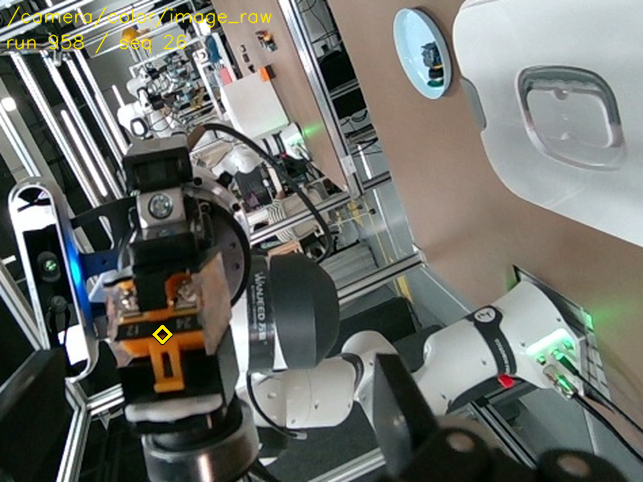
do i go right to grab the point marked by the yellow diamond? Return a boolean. false
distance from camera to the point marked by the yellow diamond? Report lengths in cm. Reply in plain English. That's 17.7 cm.
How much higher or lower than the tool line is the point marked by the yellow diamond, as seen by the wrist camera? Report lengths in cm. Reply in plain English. Just 0.4 cm up.
